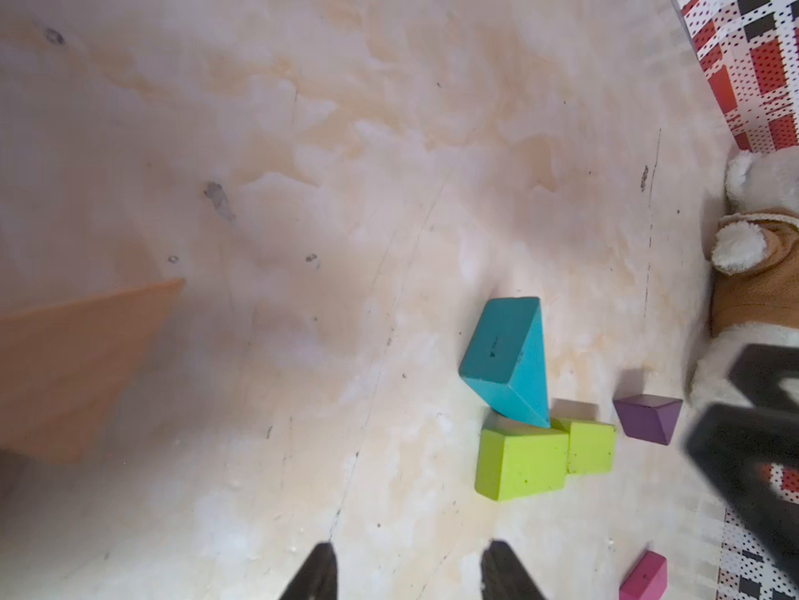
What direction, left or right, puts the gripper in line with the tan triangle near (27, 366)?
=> Left.
